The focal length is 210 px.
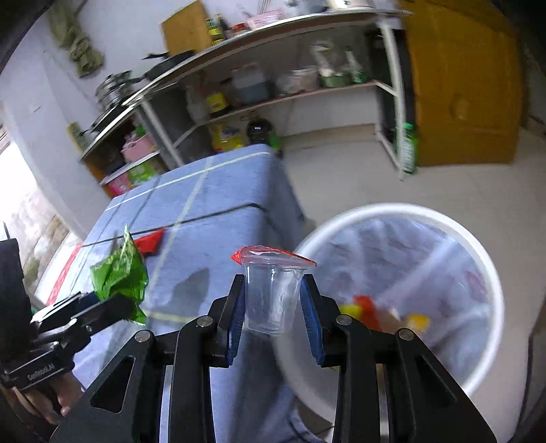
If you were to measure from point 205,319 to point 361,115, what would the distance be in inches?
50.63

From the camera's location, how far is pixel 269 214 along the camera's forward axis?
28.8 cm

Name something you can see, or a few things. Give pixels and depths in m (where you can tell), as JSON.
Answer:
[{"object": "white trash bin", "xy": [491, 273]}, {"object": "tiled floor", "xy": [341, 177], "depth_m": 0.942}, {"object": "clear plastic cup", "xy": [271, 296]}, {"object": "green bottle", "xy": [408, 147], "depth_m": 0.701}]

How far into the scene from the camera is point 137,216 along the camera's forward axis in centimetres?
40.6

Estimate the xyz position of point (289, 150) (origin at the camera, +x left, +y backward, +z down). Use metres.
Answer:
(-0.110, -1.259, -0.493)

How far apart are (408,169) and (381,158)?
203 mm

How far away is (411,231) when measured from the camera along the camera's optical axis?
22.0 centimetres

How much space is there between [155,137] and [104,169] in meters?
0.630

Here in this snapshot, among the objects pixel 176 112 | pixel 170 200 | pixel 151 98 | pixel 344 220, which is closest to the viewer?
pixel 344 220

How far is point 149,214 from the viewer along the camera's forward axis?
0.384 meters

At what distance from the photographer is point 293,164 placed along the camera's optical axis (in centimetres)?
115.3

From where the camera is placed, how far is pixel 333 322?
7.7 cm

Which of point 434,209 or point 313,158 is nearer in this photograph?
point 434,209

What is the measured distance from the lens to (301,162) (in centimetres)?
113.9

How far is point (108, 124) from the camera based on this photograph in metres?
0.749

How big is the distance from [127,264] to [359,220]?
23.9 centimetres

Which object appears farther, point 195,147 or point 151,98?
point 195,147

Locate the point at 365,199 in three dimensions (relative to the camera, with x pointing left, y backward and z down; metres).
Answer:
(-0.387, -0.805, -0.123)
